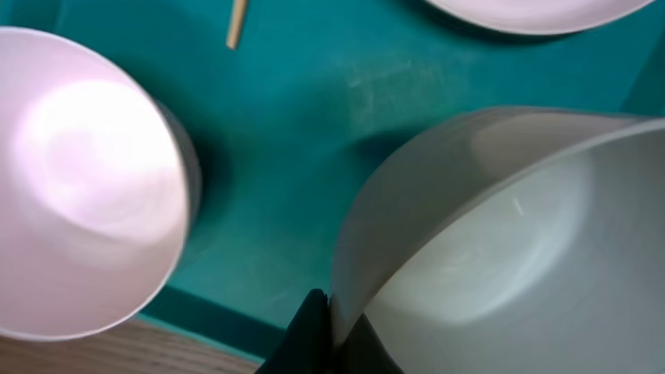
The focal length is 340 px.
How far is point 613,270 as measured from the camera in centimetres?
11.2

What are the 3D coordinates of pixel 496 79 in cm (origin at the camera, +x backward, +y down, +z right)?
(-16.9, -5.4, 8.4)

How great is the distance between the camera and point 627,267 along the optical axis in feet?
0.360

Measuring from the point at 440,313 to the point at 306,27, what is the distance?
0.142 metres

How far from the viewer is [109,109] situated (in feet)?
0.516

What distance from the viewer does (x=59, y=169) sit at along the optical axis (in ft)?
0.555

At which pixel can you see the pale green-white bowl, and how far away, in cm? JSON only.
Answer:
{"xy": [499, 239], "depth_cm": 12.2}

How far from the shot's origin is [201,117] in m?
0.170

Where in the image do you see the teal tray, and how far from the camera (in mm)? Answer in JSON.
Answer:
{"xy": [311, 124], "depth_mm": 172}

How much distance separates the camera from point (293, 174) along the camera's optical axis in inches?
6.92

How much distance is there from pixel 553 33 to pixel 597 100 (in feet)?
0.160

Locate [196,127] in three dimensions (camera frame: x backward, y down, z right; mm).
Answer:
(-171, -30, -67)

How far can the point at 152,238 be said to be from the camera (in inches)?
6.97

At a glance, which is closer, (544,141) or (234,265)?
(544,141)

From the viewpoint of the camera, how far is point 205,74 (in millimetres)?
167

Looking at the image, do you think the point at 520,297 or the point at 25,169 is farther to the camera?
the point at 25,169

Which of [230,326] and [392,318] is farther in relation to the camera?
[230,326]

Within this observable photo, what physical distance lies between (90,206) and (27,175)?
1.19 inches

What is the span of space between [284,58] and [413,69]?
0.210 feet
